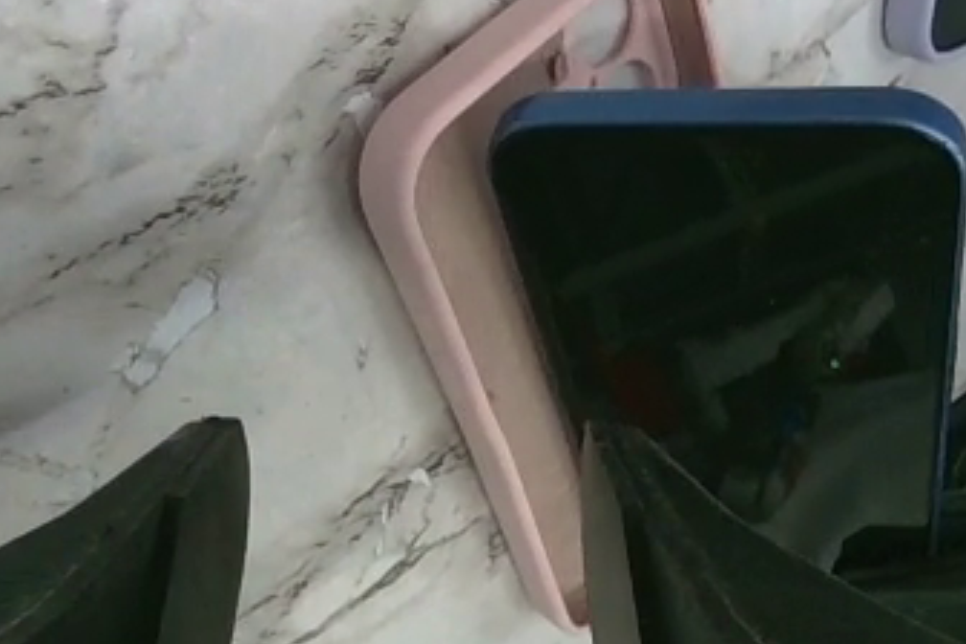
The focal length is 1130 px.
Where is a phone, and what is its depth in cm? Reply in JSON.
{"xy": [737, 257], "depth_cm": 17.9}
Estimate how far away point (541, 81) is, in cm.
19.8
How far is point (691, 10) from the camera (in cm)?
20.7
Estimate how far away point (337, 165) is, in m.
0.176
